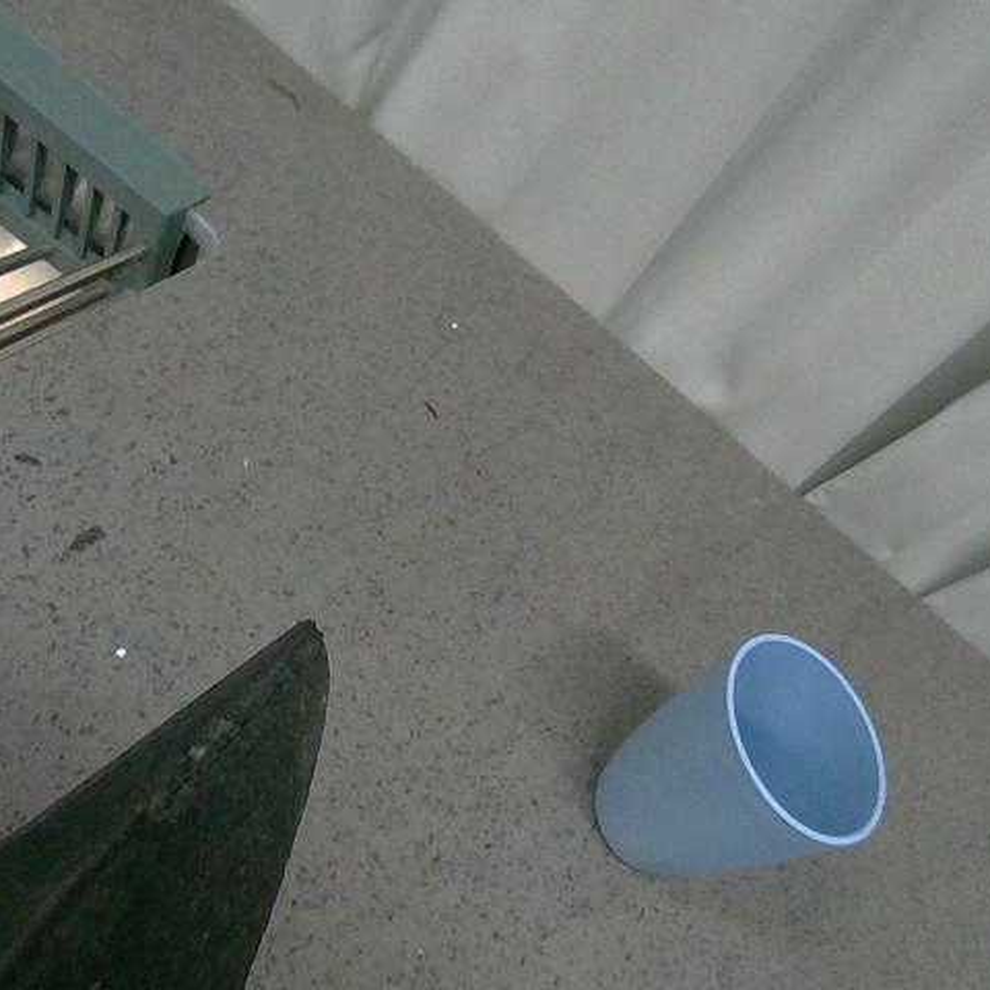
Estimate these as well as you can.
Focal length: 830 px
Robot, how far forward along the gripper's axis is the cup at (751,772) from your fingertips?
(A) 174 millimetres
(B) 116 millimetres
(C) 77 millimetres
B
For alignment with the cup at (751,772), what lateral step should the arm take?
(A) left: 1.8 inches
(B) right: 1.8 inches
B
